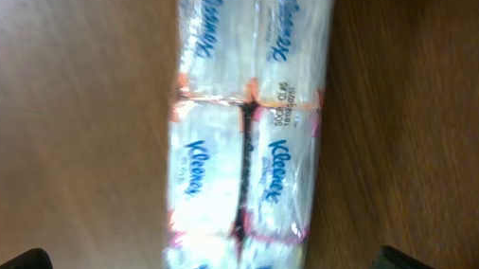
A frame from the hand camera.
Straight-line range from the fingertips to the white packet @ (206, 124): 2 inches.
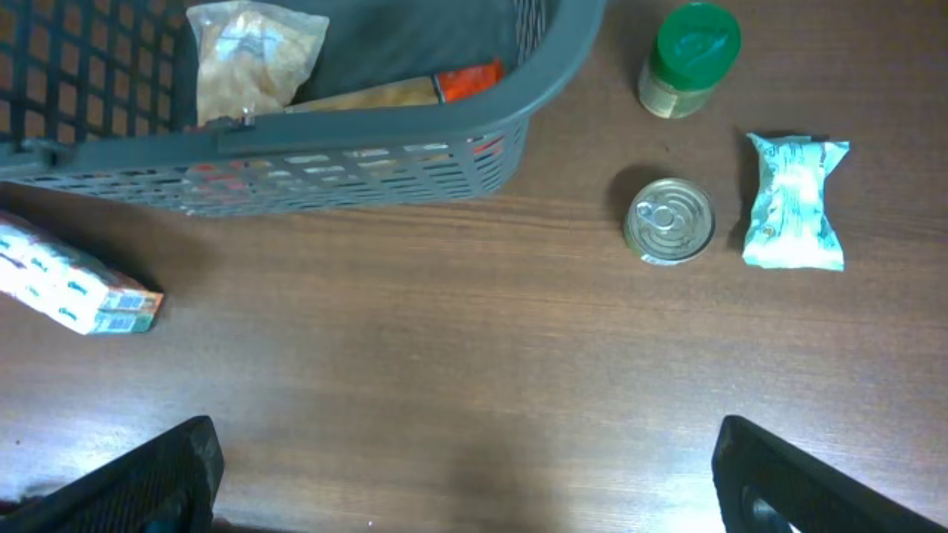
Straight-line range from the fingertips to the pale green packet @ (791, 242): 17 inches.
